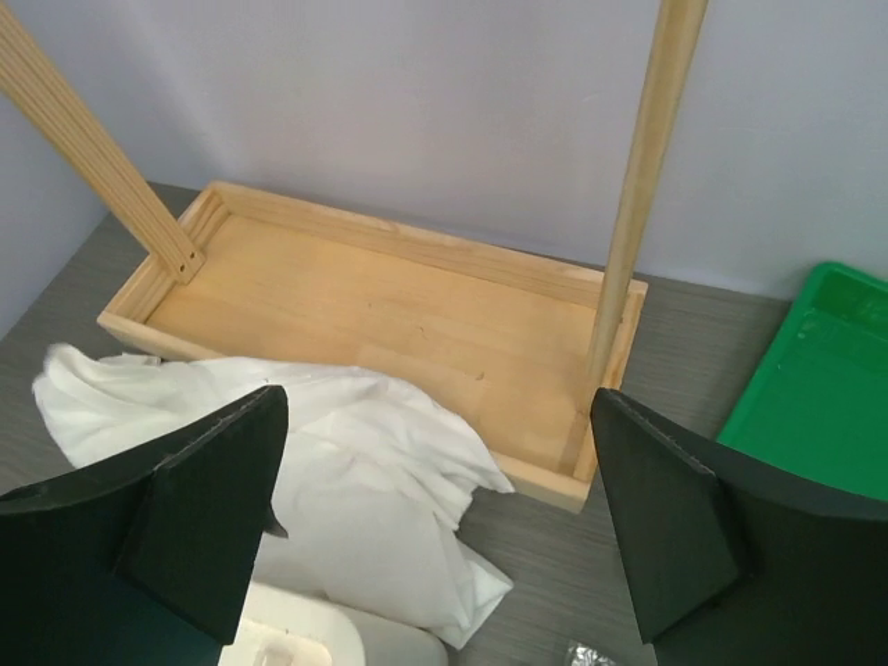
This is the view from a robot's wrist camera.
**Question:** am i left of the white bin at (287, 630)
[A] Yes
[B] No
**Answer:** B

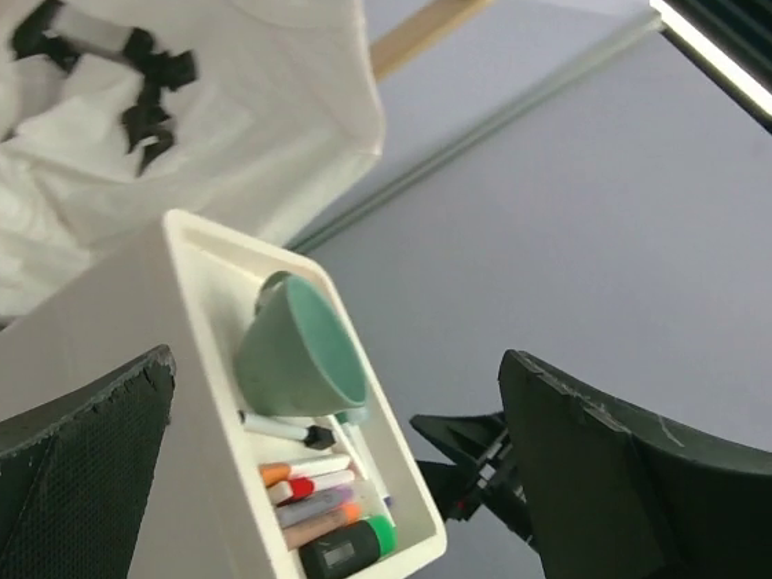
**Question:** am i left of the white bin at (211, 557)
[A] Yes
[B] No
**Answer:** B

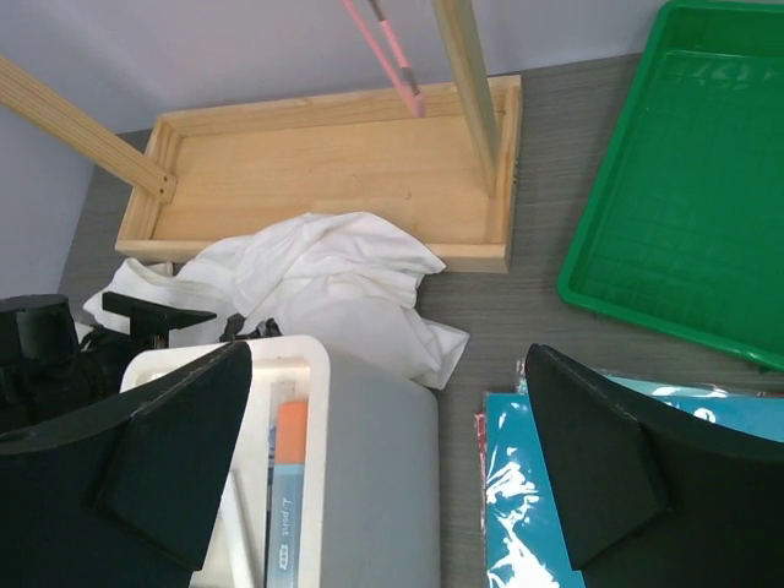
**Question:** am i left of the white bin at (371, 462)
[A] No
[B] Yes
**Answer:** A

